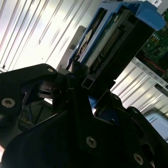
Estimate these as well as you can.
Operator: The disk at column 107, row 38 and point column 166, row 11: which one is nearer to the camera?
A) the disk at column 107, row 38
B) point column 166, row 11
Robot: A
Operator: Which would the camera see as farther away: point column 160, row 97 or point column 43, row 125?
A) point column 160, row 97
B) point column 43, row 125
Robot: A
Operator: what is distance of point column 42, row 138 to the camera
A) 6.4 centimeters
B) 4.2 centimeters
C) 1.8 centimeters
D) 2.7 centimeters
Robot: A
Operator: Find out if point column 49, row 46 is farther than 20 centimeters from the camera
A) Yes
B) No
Robot: A
Operator: Does point column 34, row 61 fall at a range of less than 120 centimeters from the camera?
A) Yes
B) No
Robot: A
Operator: Estimate the camera's range to point column 33, row 35.
A) 50.5 centimeters
B) 74.9 centimeters
Robot: A
